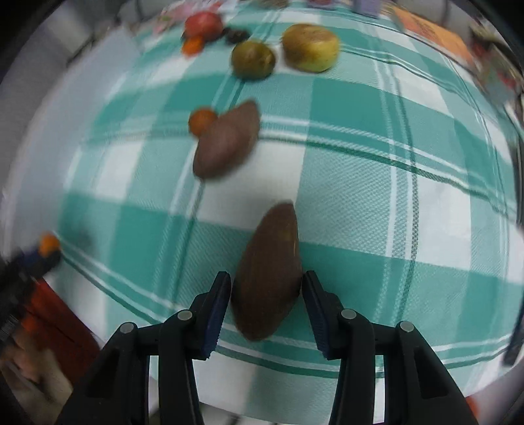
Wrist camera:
Q1. Confirm or deny: the brown oblong fruit at (266,285) is wider than 2 cm. True or false?
A1. True

Q2. How far off is the brown oblong fruit at (266,285) from whoever took this picture, in cm? Round it.
A2. 10 cm

